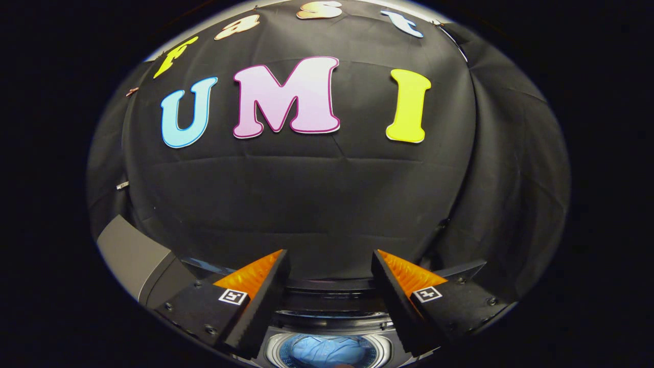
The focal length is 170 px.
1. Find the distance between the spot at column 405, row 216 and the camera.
The depth is 25.5 inches.
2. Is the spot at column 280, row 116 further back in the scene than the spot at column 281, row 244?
Nope.
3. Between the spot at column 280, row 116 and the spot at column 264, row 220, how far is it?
Around 17.5 inches, point to point.
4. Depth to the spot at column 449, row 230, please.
About 26.3 inches from the camera.
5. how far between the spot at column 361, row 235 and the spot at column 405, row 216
8.0 inches
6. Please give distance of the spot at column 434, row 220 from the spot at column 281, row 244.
About 27.9 inches apart.
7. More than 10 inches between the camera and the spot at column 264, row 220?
Yep.
